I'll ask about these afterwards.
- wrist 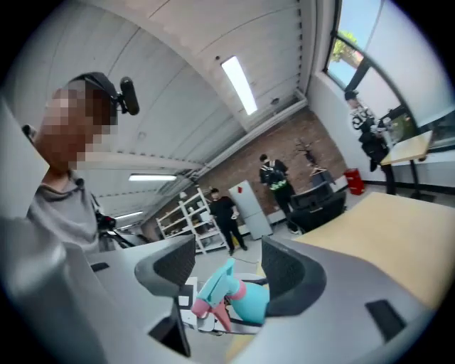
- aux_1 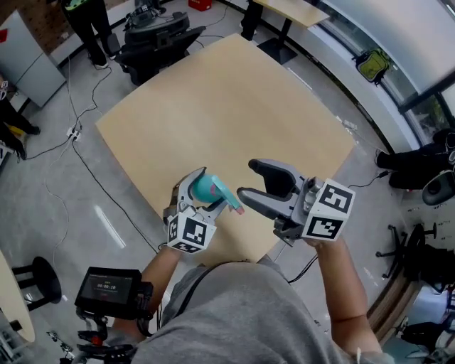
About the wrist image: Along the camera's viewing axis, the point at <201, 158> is 3.5 meters out.
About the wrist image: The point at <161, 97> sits 1.1 meters from the camera.
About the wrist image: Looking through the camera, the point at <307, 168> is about 2.5 meters away.
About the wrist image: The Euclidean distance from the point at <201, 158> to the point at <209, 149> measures 0.5 meters.
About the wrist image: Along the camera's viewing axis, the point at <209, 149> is 3.1 meters out.
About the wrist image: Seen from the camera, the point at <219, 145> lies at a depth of 3.2 meters.
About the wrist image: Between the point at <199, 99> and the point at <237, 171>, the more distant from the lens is the point at <237, 171>.
